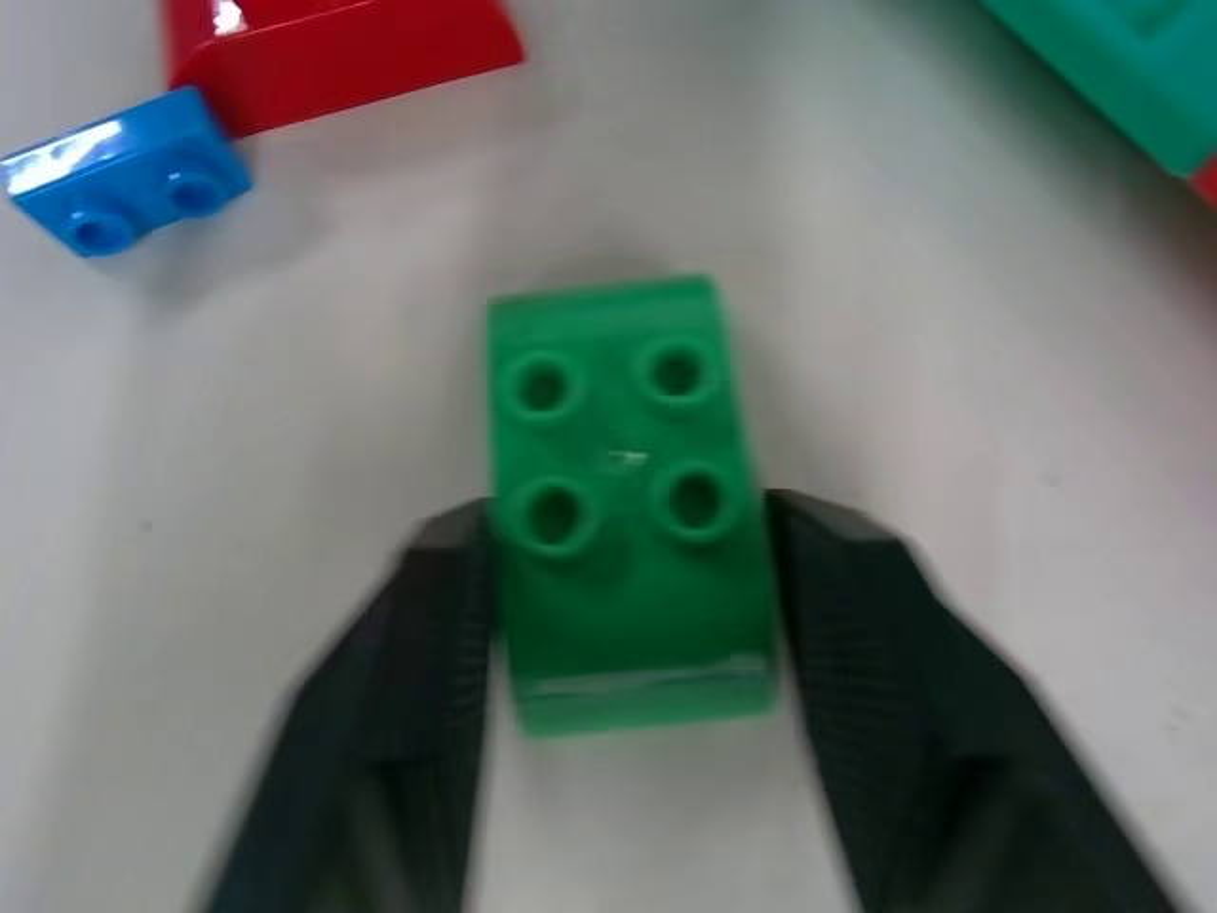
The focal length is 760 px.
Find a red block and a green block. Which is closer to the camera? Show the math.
Red block: at (269, 61), depth ≈ 12.0 cm
Green block: at (632, 541), depth ≈ 8.5 cm
Depths: 8.5 < 12.0
Closer to the camera: green block
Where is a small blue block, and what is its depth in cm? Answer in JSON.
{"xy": [158, 162], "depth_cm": 11.2}
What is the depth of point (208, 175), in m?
0.117
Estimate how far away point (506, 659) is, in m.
0.085
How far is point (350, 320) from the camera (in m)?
0.121
